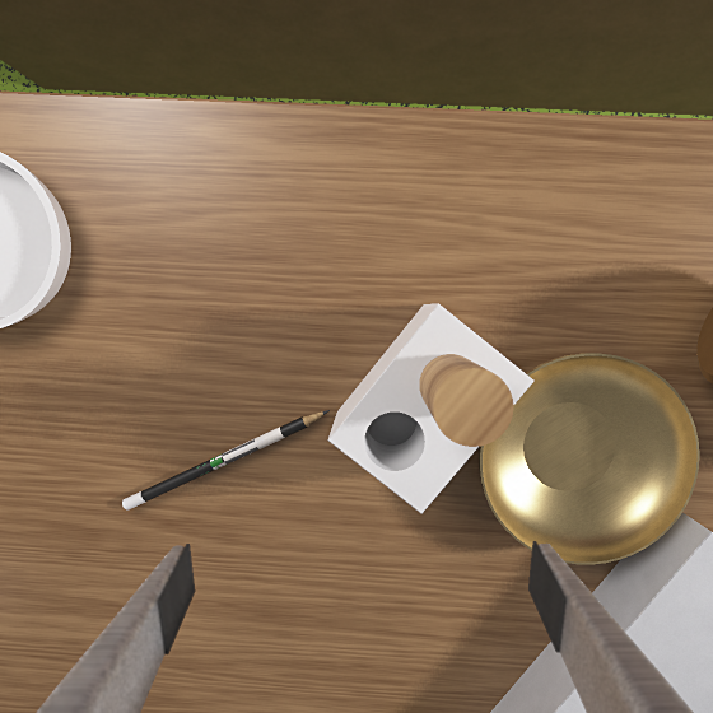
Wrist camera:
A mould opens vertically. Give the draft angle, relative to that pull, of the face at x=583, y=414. Approximately 90°.
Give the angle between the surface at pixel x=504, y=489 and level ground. Approximately 34°.
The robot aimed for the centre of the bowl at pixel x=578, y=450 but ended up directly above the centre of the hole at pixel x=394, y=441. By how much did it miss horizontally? Approximately 4.3 inches.
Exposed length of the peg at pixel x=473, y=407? Approximately 2.2 inches.
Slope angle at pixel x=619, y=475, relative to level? Approximately 22°.
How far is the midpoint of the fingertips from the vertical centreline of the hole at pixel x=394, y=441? Approximately 0.6 inches.
